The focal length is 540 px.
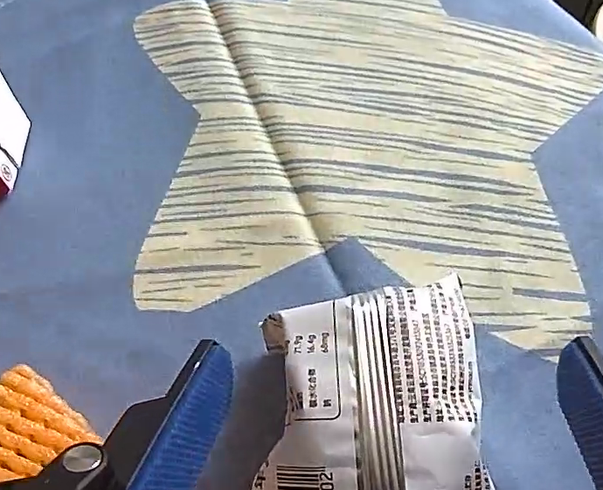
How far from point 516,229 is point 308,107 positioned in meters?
0.088

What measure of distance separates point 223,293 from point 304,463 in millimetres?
66

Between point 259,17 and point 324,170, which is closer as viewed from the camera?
point 324,170

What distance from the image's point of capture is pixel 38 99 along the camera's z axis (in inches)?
8.36

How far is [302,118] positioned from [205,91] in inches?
1.67

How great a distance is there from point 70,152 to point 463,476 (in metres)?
0.176

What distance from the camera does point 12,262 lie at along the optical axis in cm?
17.4

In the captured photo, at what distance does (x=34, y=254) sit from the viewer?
0.575 ft

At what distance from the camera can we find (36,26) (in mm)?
240

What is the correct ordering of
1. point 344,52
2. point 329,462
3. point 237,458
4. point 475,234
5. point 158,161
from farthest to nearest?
point 344,52 > point 158,161 > point 475,234 > point 237,458 > point 329,462

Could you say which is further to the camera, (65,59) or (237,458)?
(65,59)

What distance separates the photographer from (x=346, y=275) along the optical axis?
0.164 m

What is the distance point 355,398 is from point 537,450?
60mm

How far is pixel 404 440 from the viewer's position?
11.1 centimetres

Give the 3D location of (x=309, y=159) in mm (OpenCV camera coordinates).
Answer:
(3, -29, 185)

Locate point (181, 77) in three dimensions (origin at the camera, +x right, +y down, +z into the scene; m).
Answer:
(-0.051, -0.067, 0.211)

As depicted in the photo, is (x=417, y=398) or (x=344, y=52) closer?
(x=417, y=398)

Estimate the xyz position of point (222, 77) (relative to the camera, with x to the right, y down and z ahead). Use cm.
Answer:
(-3.3, -6.6, 20.8)

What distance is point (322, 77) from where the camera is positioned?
20.6cm

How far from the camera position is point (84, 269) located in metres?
0.171

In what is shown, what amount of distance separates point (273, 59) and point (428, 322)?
5.23 inches

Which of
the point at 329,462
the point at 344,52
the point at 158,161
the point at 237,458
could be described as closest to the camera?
the point at 329,462

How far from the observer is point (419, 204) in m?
0.174
